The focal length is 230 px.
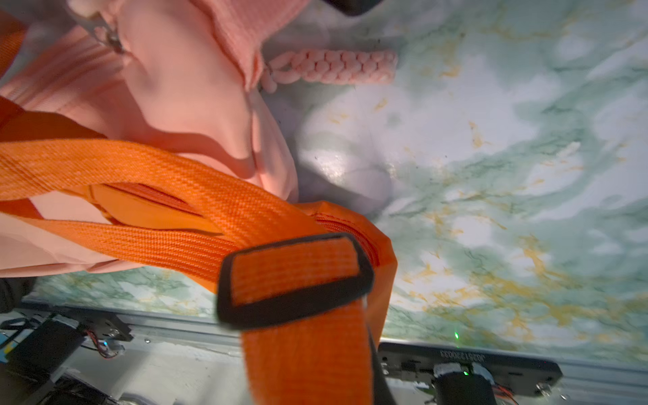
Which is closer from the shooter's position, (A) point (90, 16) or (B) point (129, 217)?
(A) point (90, 16)

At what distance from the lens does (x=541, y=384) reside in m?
0.261

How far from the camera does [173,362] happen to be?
418 mm

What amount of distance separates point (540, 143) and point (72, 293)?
0.584 meters

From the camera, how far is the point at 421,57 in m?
0.119

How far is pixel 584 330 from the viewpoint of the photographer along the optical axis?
218 millimetres

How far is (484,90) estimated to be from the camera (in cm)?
12.3

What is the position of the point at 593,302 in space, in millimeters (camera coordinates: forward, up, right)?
(197, -86, 224)

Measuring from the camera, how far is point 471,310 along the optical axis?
0.733 feet

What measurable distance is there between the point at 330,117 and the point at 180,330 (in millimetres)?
399

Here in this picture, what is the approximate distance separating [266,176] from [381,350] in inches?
3.95

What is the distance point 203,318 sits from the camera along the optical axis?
1.063 ft

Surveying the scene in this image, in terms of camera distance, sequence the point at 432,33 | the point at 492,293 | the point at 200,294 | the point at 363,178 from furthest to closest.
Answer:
the point at 200,294
the point at 492,293
the point at 363,178
the point at 432,33

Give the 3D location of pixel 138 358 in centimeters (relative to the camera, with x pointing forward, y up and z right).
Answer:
(43.4, -28.6, -38.2)

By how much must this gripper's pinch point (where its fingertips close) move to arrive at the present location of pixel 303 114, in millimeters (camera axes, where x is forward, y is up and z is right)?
(47, 100, -21)

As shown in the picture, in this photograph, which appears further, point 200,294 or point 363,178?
point 200,294

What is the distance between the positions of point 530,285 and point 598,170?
4.07 inches

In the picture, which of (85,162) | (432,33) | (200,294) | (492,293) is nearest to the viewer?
(85,162)

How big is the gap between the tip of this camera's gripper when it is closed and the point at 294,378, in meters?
0.042

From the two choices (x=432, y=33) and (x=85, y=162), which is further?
(x=432, y=33)

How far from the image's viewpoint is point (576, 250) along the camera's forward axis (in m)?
0.171

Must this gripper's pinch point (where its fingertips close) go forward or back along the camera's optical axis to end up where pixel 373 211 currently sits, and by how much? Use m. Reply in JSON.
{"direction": "forward", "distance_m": 0.080}

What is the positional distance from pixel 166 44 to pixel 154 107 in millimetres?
27

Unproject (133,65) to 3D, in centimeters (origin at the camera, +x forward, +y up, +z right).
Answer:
(9.5, 5.2, -8.6)

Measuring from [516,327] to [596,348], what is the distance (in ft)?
0.277

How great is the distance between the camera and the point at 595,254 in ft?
0.559

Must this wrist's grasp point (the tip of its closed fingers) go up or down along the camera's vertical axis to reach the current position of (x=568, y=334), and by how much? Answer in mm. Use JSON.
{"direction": "down", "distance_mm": 77}
